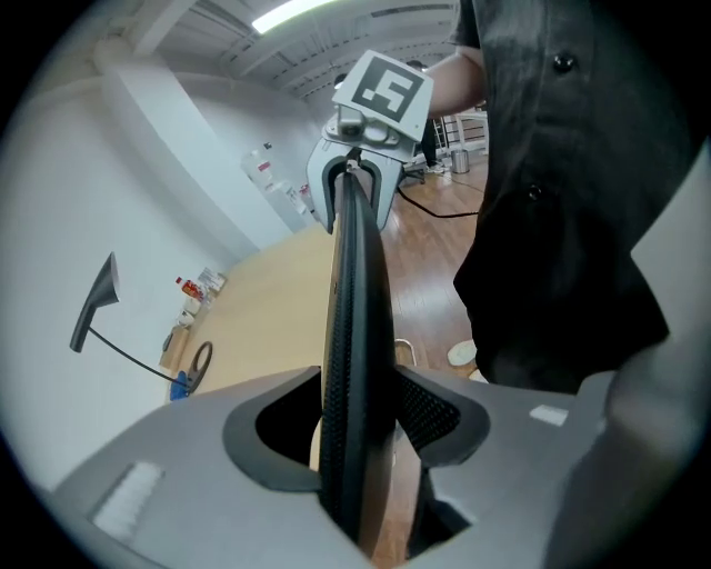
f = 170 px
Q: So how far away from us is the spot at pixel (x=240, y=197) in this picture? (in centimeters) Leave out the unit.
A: 109.1
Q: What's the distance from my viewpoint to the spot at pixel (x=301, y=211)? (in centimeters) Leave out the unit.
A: 189.7
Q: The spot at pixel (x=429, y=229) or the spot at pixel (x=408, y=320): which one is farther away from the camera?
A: spot at pixel (x=429, y=229)
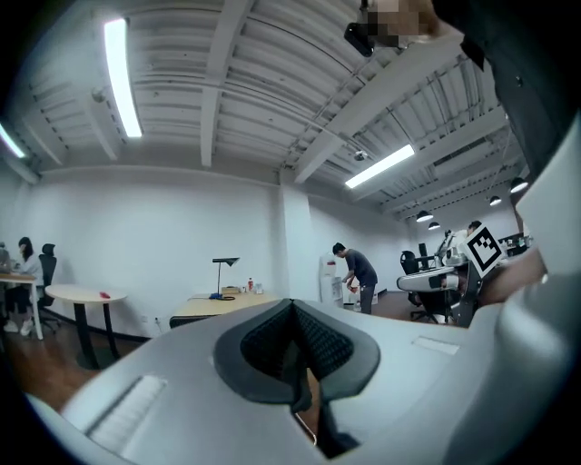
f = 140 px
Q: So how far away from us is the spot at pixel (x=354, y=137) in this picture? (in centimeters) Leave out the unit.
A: 188.3
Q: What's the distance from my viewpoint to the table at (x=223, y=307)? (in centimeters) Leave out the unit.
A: 106.0
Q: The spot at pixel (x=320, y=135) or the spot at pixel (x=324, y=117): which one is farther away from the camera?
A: spot at pixel (x=320, y=135)
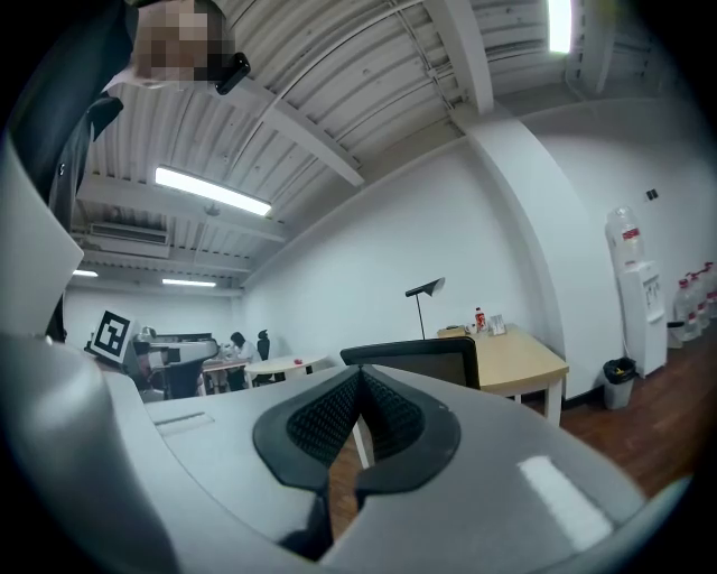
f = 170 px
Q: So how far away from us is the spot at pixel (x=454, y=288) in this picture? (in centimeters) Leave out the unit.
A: 145.0
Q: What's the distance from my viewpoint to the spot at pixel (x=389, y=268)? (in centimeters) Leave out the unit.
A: 183.0
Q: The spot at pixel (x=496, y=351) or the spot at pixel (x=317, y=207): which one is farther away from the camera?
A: spot at pixel (x=317, y=207)
